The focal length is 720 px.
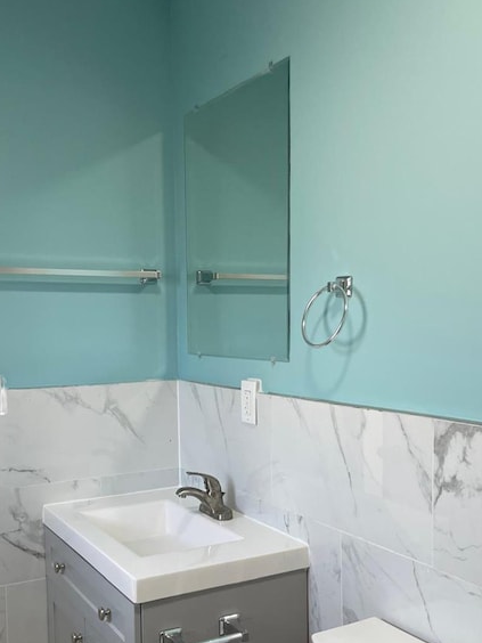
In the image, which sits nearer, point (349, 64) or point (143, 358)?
point (349, 64)

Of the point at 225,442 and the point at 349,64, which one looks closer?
the point at 349,64

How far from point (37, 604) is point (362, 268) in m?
1.47

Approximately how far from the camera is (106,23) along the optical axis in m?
2.36

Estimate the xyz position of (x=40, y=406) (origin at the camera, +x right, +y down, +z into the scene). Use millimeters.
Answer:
(-620, 263, 2207)

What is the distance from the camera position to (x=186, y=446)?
2399 millimetres

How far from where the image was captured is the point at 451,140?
1.41m

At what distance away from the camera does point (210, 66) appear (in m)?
2.25

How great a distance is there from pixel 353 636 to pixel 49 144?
165cm

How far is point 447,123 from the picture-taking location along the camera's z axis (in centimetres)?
142

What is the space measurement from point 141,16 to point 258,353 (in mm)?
1201

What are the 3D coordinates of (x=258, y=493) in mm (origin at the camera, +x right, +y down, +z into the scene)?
(48, 483, 1998)

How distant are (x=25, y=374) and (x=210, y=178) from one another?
2.74ft

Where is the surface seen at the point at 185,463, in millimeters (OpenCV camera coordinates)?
(-189, 481, 2412)

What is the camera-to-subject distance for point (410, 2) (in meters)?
1.51

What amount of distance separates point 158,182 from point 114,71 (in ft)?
1.21

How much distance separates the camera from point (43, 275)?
2217mm

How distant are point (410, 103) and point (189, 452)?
1.34 metres

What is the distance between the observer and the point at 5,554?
7.05 feet

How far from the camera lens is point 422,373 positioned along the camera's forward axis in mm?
1471

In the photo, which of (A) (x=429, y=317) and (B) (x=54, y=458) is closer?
(A) (x=429, y=317)
